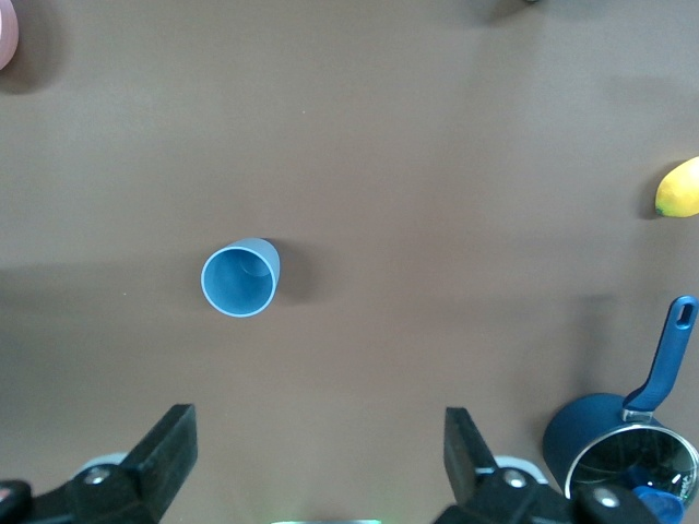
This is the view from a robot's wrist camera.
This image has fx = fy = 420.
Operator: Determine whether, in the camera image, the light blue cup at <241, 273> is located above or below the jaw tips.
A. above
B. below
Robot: A
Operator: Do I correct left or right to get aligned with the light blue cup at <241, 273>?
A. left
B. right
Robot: A
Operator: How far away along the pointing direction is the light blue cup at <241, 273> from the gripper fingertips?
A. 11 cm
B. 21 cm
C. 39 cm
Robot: C
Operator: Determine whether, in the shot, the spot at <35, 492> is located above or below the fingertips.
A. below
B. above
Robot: A
